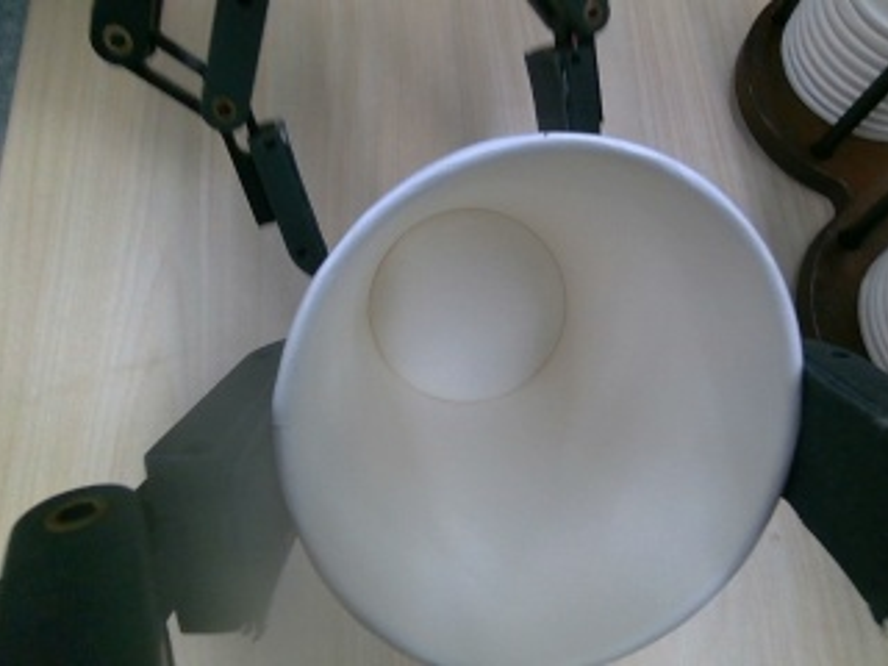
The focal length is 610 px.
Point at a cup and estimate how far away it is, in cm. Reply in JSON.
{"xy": [531, 403], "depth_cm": 15.2}
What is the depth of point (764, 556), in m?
0.197
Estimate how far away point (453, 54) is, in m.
0.258
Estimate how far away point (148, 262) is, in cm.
22.9
